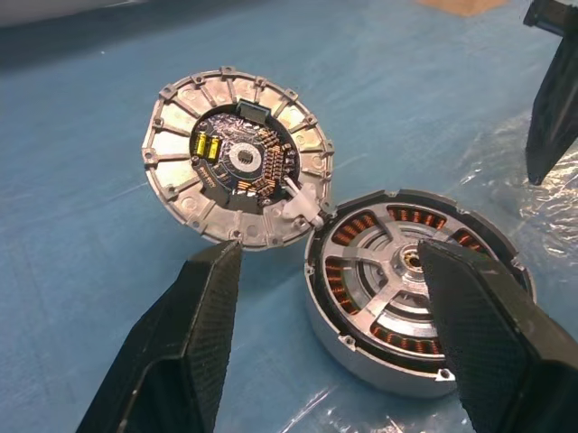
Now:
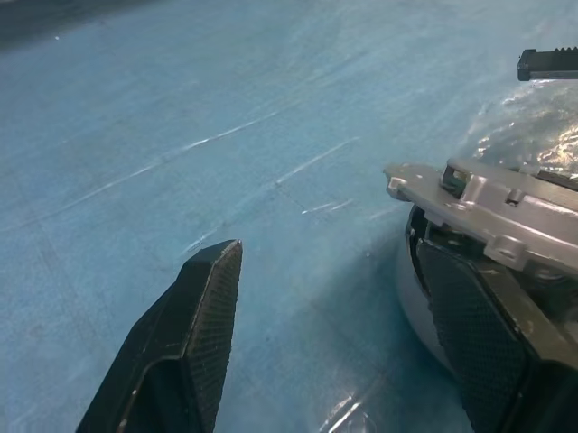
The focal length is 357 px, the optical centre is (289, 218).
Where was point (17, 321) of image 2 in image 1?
[68, 289]
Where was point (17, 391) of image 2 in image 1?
[68, 344]
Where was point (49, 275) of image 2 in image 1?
[94, 254]
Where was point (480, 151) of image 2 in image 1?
[473, 172]
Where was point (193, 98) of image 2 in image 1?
hidden
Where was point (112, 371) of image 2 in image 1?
on the gripper
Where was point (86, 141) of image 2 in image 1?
[127, 142]
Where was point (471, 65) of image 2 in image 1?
[473, 97]
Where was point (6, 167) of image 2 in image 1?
[58, 161]
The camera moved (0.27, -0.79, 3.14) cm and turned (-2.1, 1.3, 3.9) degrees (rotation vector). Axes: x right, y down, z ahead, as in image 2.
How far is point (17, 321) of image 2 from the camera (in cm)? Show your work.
Same point in image 1: (68, 289)
Lens distortion: too large to triangulate
Depth ~ 17.0 cm
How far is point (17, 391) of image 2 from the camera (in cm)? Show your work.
Same point in image 1: (68, 344)
Lens distortion: too large to triangulate
Depth ~ 15.1 cm
